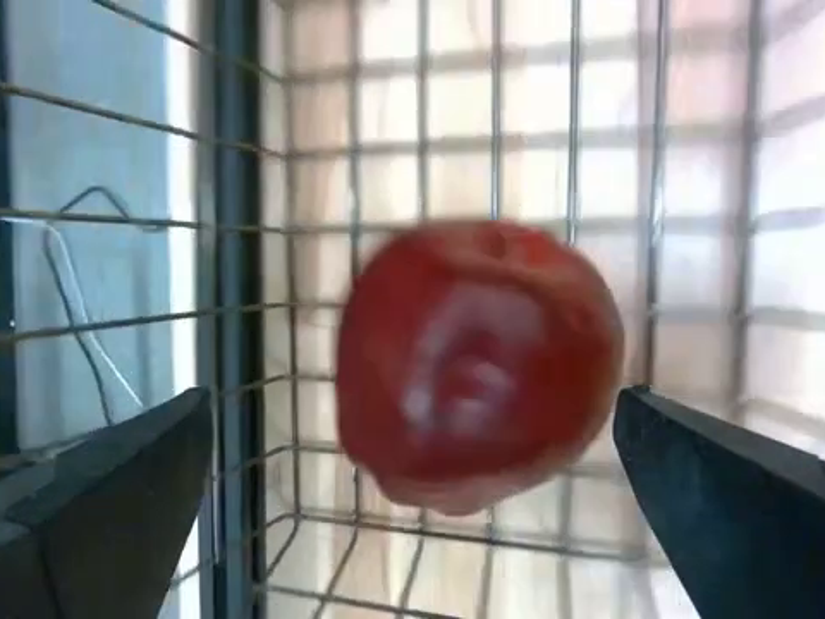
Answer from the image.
- true width of the fruit: 3 inches
- the fruit observed depth: 5 inches
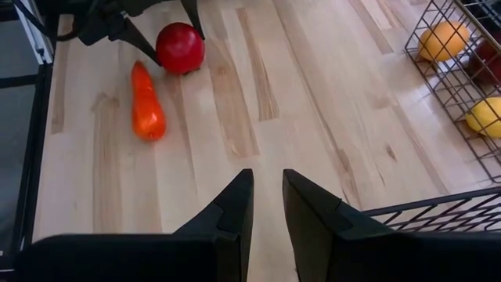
- the carrot observed depth: 13 inches
